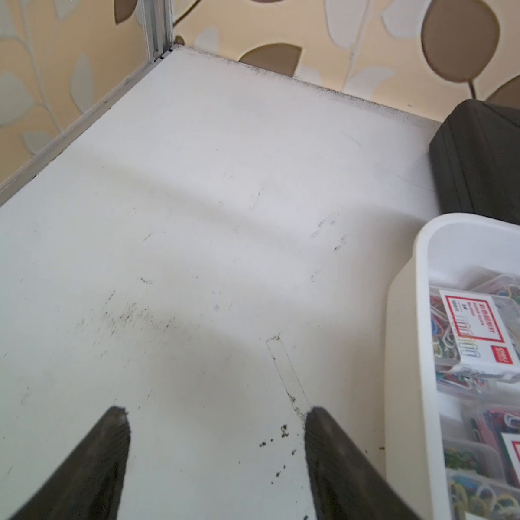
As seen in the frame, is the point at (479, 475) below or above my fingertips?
below
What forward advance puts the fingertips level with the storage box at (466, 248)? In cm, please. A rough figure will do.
roughly 14 centimetres
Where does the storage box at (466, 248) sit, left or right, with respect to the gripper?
right
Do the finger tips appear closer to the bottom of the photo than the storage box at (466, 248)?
yes
